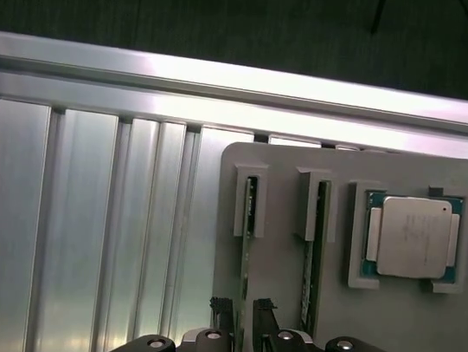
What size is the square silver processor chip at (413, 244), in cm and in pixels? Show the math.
Real size: about 4.3 cm
Edge pixels: (410, 277), (418, 197)
Size in pixels = sqrt((418 - 410)^2 + (277 - 197)^2) = 80 px
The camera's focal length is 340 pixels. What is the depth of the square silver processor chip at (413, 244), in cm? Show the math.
Depth = focal length * real size / size in pixels = 340 * 4.3 / 80 = 18.3 cm
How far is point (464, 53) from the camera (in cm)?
104.1
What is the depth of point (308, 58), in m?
1.02
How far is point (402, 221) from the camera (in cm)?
18.1
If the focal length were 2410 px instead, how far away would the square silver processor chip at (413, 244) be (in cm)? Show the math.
Depth = focal length * real size / size in pixels = 2410 * 4.3 / 80 = 129.5 cm
